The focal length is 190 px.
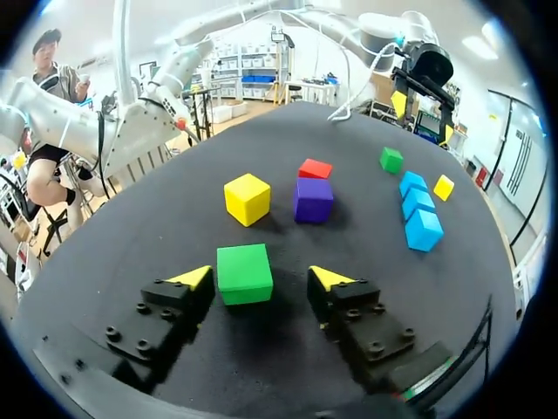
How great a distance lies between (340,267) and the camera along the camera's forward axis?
0.132 meters

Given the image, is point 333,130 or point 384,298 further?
point 333,130

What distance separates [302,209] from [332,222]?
0.036 metres

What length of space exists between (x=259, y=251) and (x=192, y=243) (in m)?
0.071

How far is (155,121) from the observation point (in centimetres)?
42.9

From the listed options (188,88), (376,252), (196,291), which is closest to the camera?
(196,291)

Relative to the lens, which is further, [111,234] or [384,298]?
[111,234]

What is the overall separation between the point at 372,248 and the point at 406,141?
448mm

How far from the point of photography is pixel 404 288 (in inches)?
4.33

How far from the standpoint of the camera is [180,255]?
0.137 metres

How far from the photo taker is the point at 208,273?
0.098m

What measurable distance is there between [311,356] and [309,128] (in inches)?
15.35

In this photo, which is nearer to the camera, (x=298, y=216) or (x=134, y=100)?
(x=298, y=216)

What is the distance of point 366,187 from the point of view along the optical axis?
0.215m

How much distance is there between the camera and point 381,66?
1.024 feet

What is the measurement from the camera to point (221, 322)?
0.325 feet

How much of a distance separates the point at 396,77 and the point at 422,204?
0.218 m

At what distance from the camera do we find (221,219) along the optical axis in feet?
0.556

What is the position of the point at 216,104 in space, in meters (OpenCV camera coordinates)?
(-1.114, -2.199, 3.599)

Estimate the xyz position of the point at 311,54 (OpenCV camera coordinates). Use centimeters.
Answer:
(101.6, -333.6, 306.4)

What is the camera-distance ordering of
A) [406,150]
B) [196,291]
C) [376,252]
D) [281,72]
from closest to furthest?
[196,291] < [376,252] < [406,150] < [281,72]

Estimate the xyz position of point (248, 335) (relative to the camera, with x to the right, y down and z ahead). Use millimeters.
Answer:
(-11, 83, 93)

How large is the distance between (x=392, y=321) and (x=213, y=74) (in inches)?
148.16
